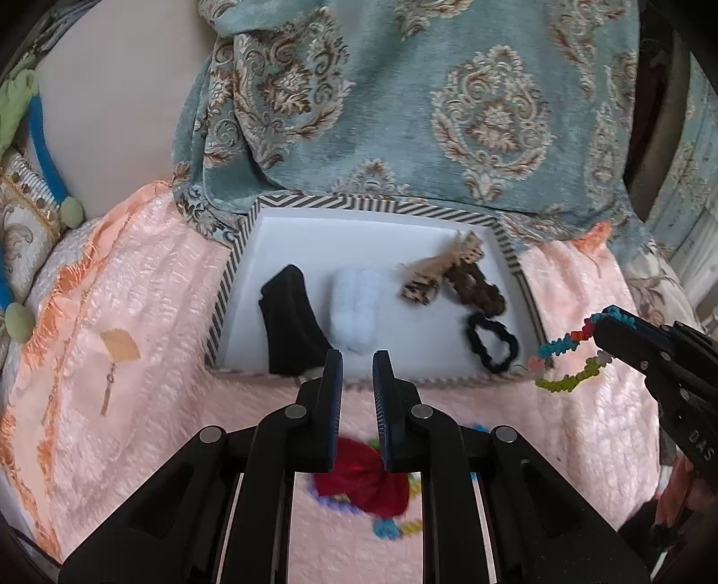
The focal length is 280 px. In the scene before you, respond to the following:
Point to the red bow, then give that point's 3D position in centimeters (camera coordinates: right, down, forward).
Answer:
(364, 480), at (0.7, 14.1, 17.7)

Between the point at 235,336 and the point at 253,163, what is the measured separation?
0.793 ft

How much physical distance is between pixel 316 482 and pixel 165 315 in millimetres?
230

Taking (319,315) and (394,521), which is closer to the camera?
(394,521)

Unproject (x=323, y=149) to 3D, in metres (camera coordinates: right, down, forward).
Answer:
(-0.044, -0.199, 0.342)

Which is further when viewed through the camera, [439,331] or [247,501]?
[439,331]

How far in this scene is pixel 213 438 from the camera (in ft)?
0.204

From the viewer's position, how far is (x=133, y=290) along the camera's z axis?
261 mm

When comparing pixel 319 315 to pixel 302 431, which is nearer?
pixel 302 431

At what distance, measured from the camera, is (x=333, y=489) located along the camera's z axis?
6.82 inches

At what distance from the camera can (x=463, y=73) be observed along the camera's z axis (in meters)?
0.275

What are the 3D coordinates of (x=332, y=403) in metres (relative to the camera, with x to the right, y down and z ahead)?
(-0.007, 0.035, 0.084)

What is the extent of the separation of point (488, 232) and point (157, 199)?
502mm

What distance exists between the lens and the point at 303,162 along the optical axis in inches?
13.90

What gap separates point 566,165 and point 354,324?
1.439 feet

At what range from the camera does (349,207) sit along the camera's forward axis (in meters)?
0.341

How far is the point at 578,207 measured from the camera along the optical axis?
386mm

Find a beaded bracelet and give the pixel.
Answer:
(556,383)

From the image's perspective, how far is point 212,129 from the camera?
274 mm
